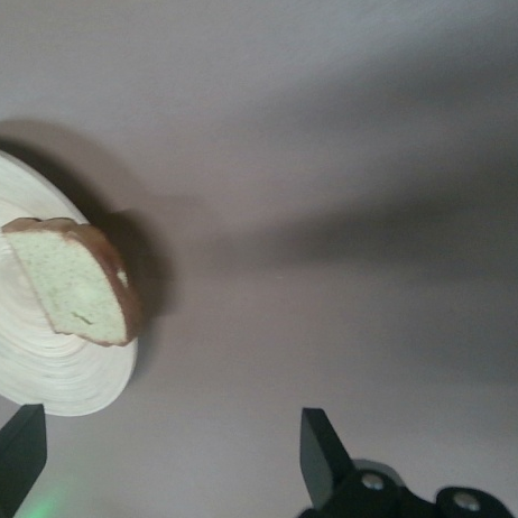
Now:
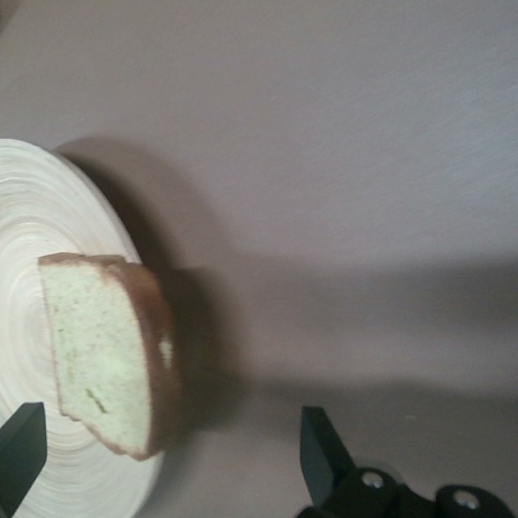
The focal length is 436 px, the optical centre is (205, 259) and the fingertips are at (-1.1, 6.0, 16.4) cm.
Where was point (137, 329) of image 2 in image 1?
[100, 269]
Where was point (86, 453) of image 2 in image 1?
[82, 353]
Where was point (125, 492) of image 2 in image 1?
[118, 369]
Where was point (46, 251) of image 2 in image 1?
[3, 219]
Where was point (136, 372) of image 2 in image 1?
[106, 295]
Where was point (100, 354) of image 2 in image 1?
[76, 288]
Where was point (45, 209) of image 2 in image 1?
out of view
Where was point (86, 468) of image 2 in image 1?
[85, 362]
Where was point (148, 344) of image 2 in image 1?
[110, 277]
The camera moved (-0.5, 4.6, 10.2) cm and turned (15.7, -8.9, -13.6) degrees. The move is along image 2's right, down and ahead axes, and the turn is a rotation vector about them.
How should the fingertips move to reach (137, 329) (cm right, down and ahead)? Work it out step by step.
In image 1: (100, 269)
Lens distortion: small
Without the rotation = (100, 269) rotated by (-15.7, 8.9, 13.6) degrees = (153, 372)
Parallax in y = 372 - 329 = 43 px
Pixels from centre = 372 - 259 = 113 px
Depth = (focal length * move down - pixels from centre * move ahead) / parallax = (436 * 4.6 - 113 * 10.2) / 43 = (2005.6 - 1152.6) / 43 = 853 / 43 = 19.8 cm
Right of the camera = (x - centre x) * depth / focal length = (137 - 205) * 19.8 / 436 = -3.1 cm
Down from the camera = (y - centre y) * depth / focal length = (329 - 259) * 19.8 / 436 = 3.2 cm
From the fingertips = (right, down, depth) - fingertips = (-3.1, 3.2, 19.8) - (-1.1, 6.0, 16.4) = (-2.0, -2.8, 3.4) cm
Would closing now pinch that exact spot? no
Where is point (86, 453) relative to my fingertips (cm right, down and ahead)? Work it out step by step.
In image 1: (82, 353)
Lens distortion: small
Without the rotation = (82, 353) rotated by (-15.7, 8.9, 13.6) degrees = (110, 455)
Parallax in x = 110 - 86 = 24 px
Pixels from centre = 110 - 205 = -95 px
Depth = (focal length * move right - pixels from centre * move ahead) / parallax = (436 * (-0.5) - (-95) * 10.2) / 24 = (-218 - (-969)) / 24 = 751 / 24 = 31.3 cm
Right of the camera: about -8.6 cm
Down from the camera: about 14.1 cm
From the fingertips = (right, down, depth) - fingertips = (-8.6, 14.1, 31.3) - (-1.1, 6.0, 16.4) = (-7.5, 8.1, 14.9) cm
Would closing now pinch that exact spot? no
